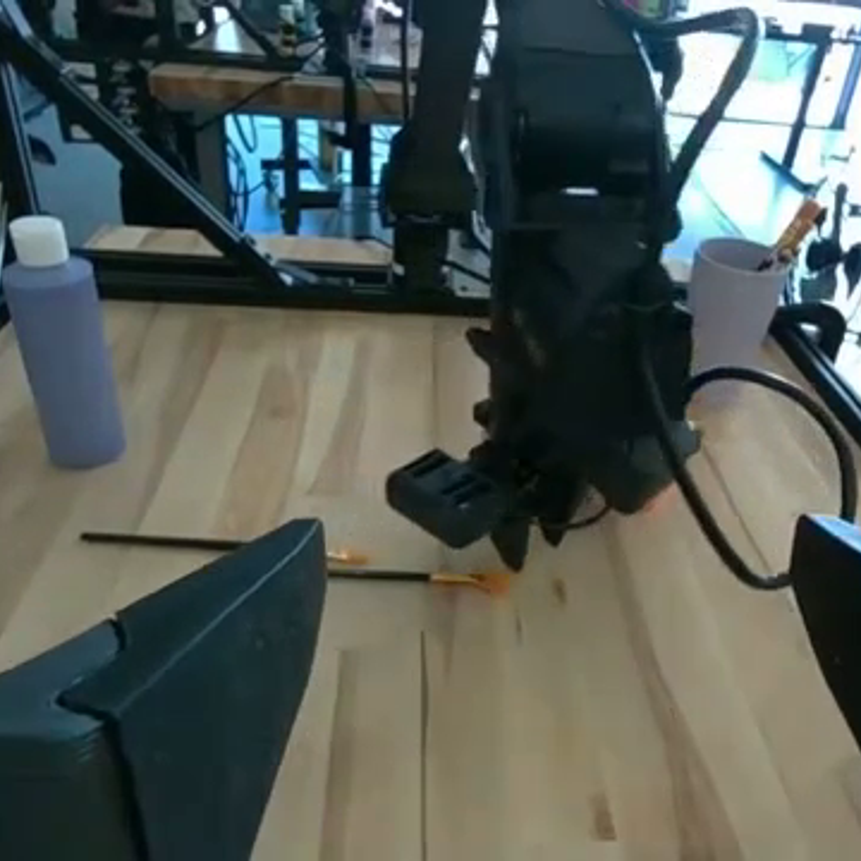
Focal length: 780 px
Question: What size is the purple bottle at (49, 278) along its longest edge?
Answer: 16.5 centimeters

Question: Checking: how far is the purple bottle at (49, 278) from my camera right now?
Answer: 45.5 centimeters

